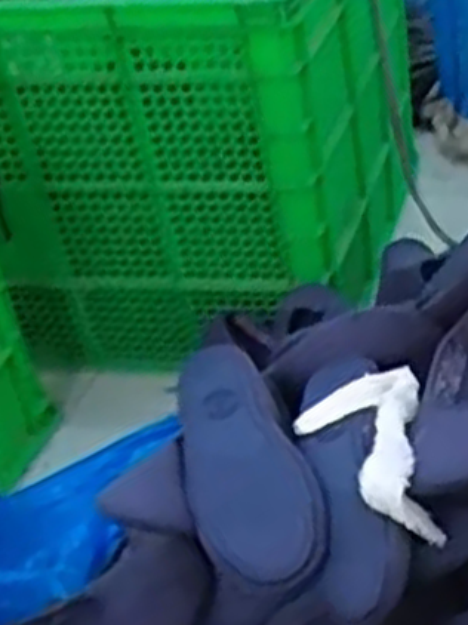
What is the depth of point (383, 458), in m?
0.88
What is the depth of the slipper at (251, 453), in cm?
94.0
